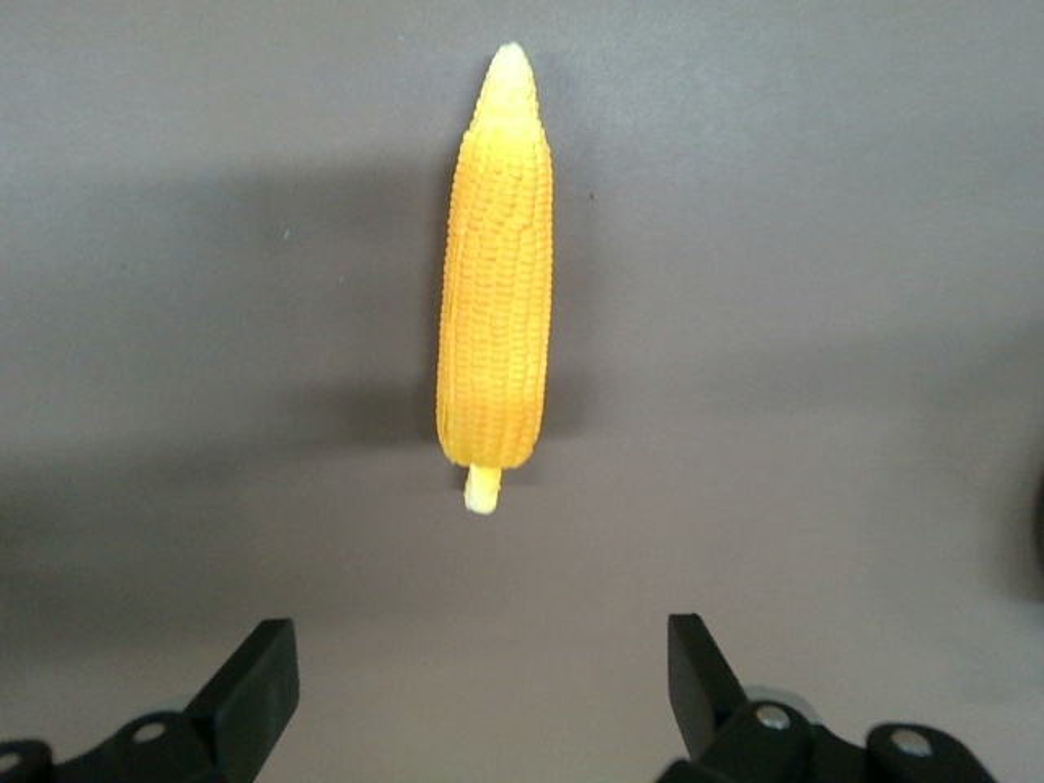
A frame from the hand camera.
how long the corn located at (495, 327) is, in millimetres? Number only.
204
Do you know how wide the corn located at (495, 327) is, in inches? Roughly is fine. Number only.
2
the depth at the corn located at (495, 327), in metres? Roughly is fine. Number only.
0.26
